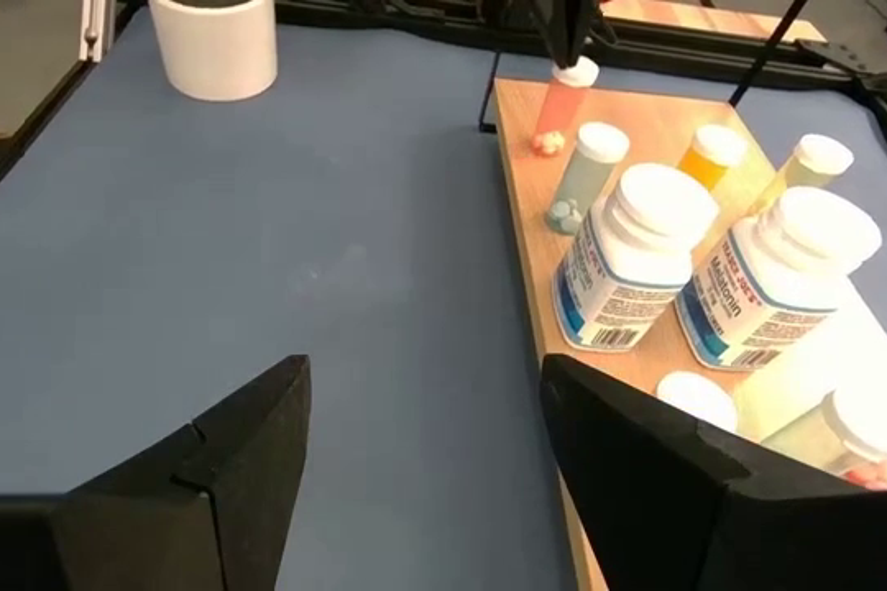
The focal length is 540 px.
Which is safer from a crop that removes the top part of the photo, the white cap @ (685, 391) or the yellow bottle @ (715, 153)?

the white cap

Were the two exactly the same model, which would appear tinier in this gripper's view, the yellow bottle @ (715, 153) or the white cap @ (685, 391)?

the yellow bottle

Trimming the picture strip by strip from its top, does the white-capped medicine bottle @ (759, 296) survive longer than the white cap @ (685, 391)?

no

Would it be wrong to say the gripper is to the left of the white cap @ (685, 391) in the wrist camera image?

no

